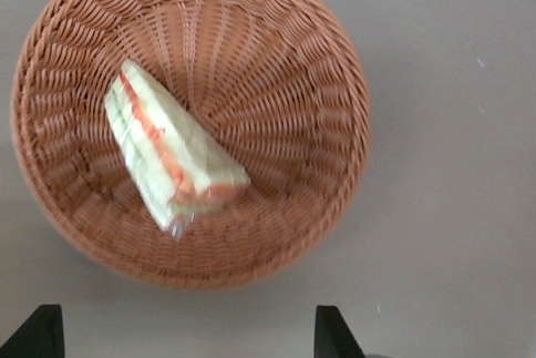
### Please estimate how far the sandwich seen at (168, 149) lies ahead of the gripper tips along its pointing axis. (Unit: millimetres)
152 mm

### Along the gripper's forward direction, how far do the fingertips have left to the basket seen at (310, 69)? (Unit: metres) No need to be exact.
0.22 m

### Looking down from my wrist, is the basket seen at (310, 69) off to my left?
no

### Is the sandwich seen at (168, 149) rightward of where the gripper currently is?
no

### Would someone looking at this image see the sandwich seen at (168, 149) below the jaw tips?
no

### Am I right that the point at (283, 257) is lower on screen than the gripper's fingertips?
no

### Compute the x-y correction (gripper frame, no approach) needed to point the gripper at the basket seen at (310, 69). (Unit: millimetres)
86 mm right; 106 mm up

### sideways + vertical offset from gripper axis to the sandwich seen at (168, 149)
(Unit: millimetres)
26 mm left; 46 mm up

